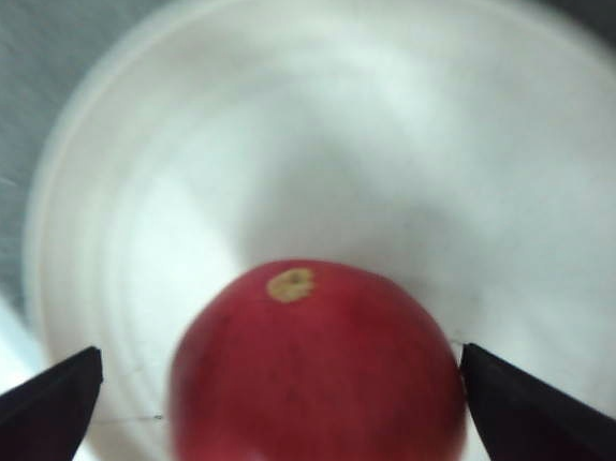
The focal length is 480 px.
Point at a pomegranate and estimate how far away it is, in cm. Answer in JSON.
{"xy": [316, 386], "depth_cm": 9.9}
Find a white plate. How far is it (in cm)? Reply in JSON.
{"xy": [358, 129], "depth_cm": 14.7}
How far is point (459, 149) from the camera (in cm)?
14.1
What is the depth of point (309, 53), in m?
0.137
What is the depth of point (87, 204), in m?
0.160
